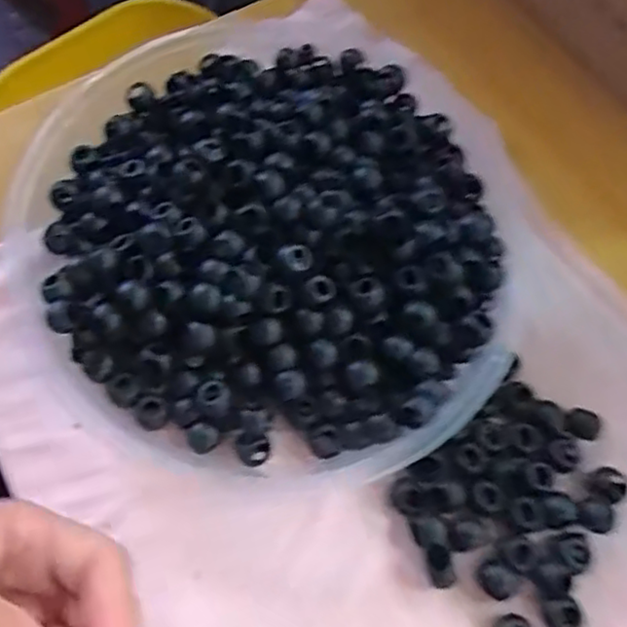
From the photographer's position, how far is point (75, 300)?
29.2cm

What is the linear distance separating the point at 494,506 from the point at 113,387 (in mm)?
172

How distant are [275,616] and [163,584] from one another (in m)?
0.047

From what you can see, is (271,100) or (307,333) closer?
(307,333)

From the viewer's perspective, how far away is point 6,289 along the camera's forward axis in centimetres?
31.1

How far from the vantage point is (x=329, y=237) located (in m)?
0.293

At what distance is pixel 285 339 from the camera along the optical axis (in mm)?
291

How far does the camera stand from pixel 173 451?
29.2cm

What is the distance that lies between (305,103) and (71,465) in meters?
0.202

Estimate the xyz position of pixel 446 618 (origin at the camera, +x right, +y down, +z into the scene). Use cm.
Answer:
(5.2, 12.1, 28.2)

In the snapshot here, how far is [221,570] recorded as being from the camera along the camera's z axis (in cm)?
28.1

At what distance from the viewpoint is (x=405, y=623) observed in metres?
0.279

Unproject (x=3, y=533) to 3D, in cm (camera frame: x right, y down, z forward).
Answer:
(-11.1, 7.8, 23.5)

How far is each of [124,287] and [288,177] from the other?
0.297 feet

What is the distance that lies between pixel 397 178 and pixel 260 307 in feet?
0.317

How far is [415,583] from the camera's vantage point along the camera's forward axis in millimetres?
286

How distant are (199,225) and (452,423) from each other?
0.450 feet

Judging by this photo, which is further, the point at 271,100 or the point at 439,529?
the point at 271,100

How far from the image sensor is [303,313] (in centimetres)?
29.2

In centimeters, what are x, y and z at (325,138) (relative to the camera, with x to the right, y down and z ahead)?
(0.5, -8.5, 31.6)

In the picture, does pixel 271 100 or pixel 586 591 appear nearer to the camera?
pixel 586 591
